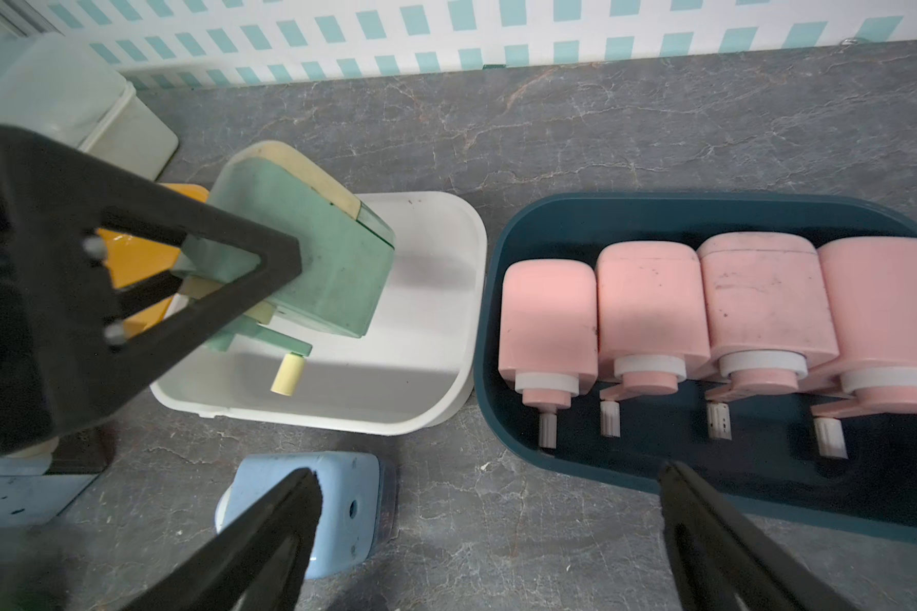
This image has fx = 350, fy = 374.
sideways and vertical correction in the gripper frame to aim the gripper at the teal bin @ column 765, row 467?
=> Move the gripper 16.9 cm to the right and 9.2 cm down.
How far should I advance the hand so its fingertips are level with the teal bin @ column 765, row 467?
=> 8.3 cm from the fingertips.
